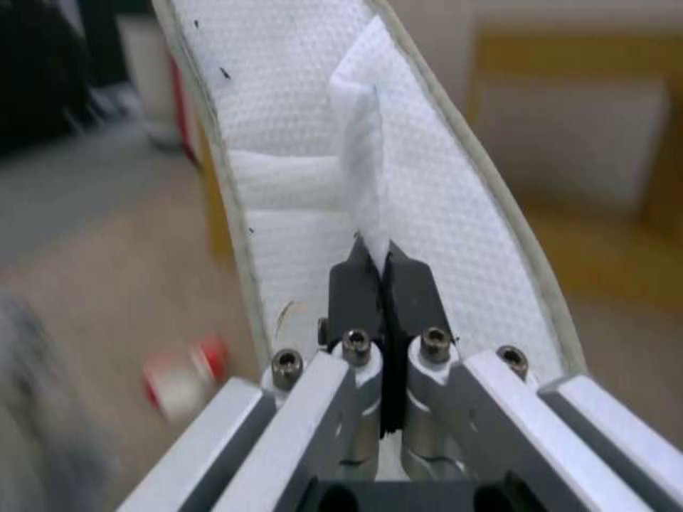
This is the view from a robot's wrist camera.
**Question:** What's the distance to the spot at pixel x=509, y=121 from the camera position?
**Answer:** About 846 millimetres.

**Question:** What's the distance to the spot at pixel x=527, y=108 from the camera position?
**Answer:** About 793 millimetres.

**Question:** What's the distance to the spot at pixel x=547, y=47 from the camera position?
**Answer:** About 612 millimetres.

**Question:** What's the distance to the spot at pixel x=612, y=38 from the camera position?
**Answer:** About 587 millimetres.

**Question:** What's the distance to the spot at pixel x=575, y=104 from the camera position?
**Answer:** About 744 millimetres.

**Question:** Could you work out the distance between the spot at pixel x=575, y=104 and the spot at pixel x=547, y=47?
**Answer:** About 196 millimetres.

